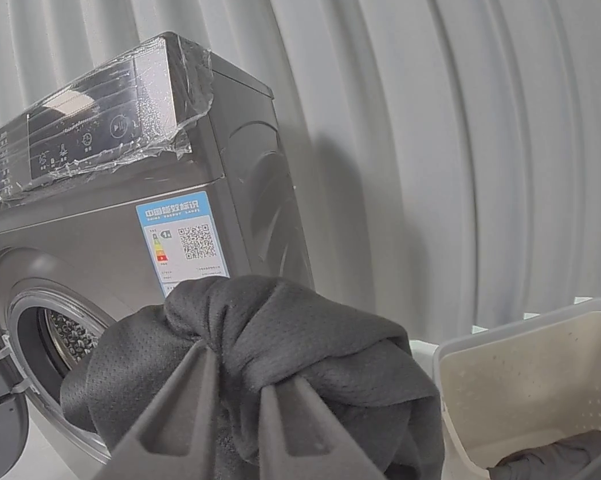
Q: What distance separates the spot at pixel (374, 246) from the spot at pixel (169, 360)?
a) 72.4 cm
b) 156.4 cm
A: a
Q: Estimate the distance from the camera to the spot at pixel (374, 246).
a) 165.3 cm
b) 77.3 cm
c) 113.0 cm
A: b
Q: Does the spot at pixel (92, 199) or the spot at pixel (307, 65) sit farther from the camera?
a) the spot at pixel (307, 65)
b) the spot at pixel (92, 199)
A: a
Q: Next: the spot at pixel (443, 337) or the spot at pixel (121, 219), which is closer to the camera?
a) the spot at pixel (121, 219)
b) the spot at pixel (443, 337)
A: a
